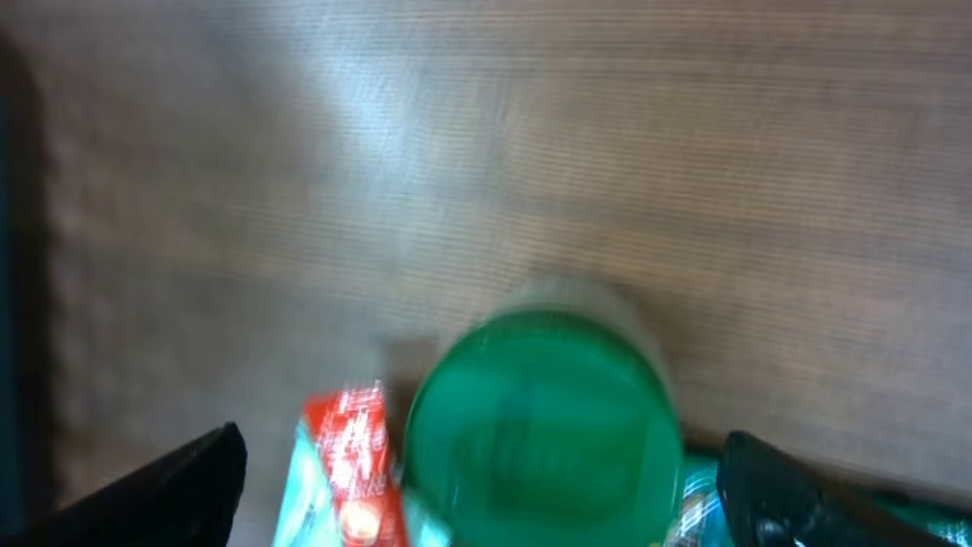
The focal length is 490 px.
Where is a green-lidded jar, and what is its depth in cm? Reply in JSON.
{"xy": [544, 439], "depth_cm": 11.5}
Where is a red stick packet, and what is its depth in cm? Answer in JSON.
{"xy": [345, 415], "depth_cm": 19.1}
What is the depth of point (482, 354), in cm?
11.6
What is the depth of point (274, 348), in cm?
23.2
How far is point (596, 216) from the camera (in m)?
0.186
